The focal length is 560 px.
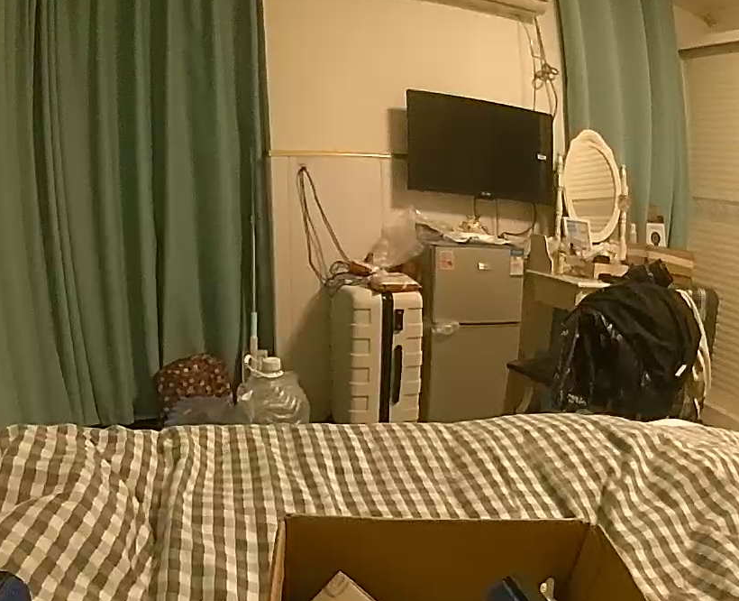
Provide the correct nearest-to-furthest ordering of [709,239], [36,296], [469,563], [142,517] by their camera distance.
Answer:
[469,563] < [142,517] < [36,296] < [709,239]

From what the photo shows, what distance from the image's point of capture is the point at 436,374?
207.7 centimetres

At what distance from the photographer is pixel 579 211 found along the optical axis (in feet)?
8.373

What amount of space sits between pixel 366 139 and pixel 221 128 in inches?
23.80

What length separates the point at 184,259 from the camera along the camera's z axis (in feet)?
7.435

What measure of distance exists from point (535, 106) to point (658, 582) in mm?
2524

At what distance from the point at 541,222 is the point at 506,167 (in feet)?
1.021

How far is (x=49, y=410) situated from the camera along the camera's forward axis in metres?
1.813

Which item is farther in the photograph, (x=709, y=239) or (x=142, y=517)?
(x=709, y=239)

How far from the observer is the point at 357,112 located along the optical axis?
229.6cm

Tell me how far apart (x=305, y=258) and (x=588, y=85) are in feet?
5.622

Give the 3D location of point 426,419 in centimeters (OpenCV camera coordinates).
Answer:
(22.6, 44.9, 210.5)

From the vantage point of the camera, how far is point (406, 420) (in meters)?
2.046

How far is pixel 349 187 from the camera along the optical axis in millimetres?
2314

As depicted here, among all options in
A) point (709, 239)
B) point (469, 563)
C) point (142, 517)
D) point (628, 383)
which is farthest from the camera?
point (709, 239)

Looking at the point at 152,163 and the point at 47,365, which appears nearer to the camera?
the point at 47,365

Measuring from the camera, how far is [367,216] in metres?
2.339

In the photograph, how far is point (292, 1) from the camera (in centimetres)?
218.3

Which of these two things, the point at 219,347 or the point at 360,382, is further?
the point at 219,347

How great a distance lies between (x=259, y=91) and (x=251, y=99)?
1.84 inches

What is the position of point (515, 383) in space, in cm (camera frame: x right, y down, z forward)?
(49.2, 25.7, 178.9)

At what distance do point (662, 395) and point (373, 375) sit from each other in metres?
1.017

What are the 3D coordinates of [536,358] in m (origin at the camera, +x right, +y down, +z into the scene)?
(0.553, 0.169, 1.763)
